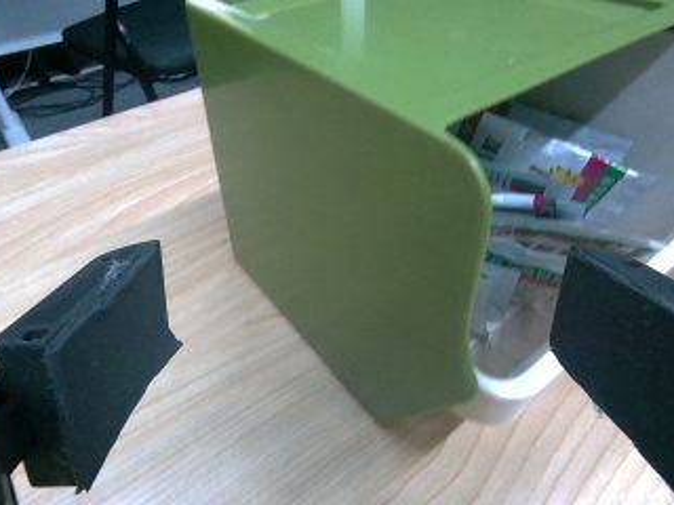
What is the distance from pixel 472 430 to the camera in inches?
7.11

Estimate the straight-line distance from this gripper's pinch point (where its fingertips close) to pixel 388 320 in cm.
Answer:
2.8

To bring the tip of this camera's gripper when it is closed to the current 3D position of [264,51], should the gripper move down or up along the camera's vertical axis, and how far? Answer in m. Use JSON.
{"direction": "up", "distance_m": 0.064}

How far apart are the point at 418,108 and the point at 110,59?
0.96 meters

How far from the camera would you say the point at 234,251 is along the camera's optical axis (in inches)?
9.20

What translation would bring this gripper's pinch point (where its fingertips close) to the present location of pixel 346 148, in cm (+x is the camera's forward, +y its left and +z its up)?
(0.2, 0.3, 3.4)

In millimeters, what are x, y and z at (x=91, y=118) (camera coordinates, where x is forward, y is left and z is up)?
(1588, 876, 477)

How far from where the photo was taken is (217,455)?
0.560 feet

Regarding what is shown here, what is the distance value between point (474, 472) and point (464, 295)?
0.10m

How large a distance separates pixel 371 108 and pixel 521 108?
0.12m

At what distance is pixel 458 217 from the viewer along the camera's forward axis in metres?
0.10

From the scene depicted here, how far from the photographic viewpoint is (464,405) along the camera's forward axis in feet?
0.43

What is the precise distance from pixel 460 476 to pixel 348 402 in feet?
0.16

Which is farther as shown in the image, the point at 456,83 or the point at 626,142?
the point at 626,142

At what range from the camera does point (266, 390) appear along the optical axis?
0.19m

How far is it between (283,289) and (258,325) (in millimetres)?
28

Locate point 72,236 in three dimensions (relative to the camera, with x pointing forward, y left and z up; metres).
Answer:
(0.255, 0.152, 0.009)

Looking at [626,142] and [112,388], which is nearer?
[112,388]

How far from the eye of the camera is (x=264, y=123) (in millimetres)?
146

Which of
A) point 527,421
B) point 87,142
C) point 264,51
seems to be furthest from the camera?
point 87,142

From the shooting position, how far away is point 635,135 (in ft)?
0.60

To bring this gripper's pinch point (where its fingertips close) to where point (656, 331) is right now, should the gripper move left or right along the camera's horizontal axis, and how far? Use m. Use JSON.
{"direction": "right", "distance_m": 0.041}

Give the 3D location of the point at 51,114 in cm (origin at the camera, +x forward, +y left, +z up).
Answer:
(161.5, 104.1, 50.3)

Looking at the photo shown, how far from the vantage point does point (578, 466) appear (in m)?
0.17

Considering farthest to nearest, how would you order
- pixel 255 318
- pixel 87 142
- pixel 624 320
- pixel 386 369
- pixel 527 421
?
pixel 87 142
pixel 255 318
pixel 527 421
pixel 386 369
pixel 624 320

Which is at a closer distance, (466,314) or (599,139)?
(466,314)

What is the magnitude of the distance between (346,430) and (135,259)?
0.12 m
